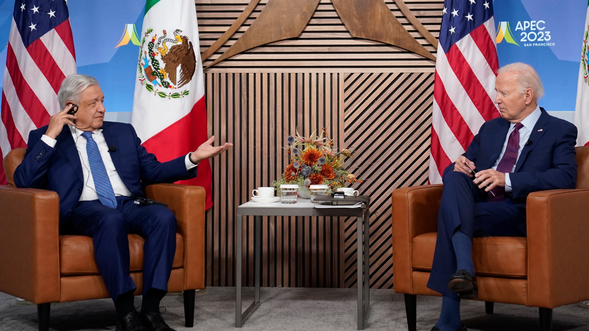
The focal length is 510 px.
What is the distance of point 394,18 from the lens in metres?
3.63

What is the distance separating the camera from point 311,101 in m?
3.70

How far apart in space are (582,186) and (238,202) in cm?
218

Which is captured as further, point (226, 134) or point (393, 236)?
point (226, 134)

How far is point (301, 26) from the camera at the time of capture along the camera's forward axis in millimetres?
3670

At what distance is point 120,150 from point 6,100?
1122 mm

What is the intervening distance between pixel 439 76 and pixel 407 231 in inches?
55.8

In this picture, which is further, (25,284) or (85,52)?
(85,52)

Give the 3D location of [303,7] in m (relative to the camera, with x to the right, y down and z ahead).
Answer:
(0.07, -1.13, 3.66)

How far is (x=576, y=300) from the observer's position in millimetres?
2270

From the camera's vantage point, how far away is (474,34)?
137 inches

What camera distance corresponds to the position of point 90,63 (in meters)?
4.04

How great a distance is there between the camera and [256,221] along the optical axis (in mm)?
3152

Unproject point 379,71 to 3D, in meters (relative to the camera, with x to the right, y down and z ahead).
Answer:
(0.61, -0.67, 3.67)

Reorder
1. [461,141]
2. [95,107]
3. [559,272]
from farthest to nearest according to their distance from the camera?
[461,141], [95,107], [559,272]

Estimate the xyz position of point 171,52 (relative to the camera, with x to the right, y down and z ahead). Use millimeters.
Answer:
(-830, -757, 3451)

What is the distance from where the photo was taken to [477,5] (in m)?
3.47

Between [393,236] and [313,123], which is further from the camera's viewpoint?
[313,123]

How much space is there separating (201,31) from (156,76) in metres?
0.53

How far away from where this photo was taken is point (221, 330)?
2.57 metres

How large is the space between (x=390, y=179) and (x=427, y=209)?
1056 millimetres

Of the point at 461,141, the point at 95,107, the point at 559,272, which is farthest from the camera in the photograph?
the point at 461,141

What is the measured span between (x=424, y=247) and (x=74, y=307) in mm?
2044
